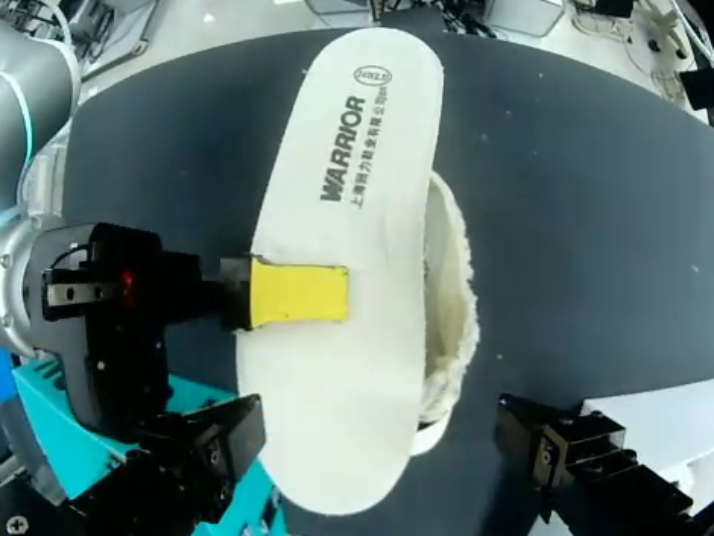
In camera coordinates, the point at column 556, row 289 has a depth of 0.266 metres.
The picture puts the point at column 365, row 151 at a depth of 0.130 metres.
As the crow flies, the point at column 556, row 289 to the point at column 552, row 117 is 0.170 metres.
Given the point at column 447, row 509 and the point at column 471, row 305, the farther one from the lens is the point at column 447, row 509.
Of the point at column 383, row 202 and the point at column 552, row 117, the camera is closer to the point at column 383, row 202.
